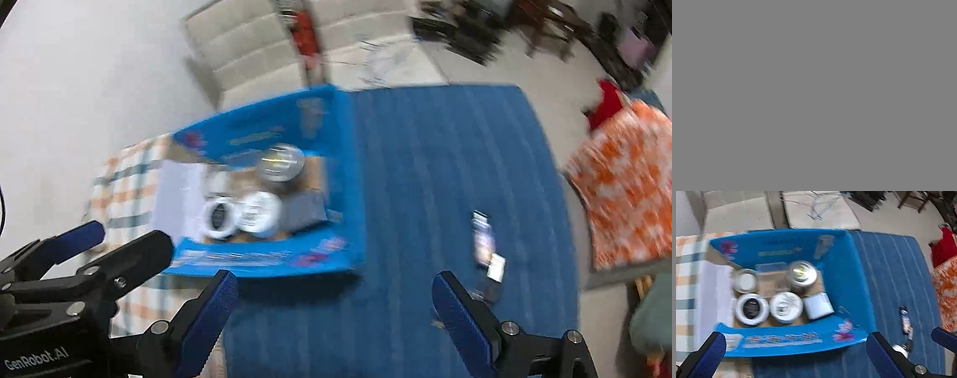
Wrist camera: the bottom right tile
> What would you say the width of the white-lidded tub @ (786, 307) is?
0.073 m.
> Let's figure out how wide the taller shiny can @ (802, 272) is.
0.070 m.
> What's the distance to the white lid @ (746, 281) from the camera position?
0.404 m.
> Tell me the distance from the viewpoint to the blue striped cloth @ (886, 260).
0.484 m.
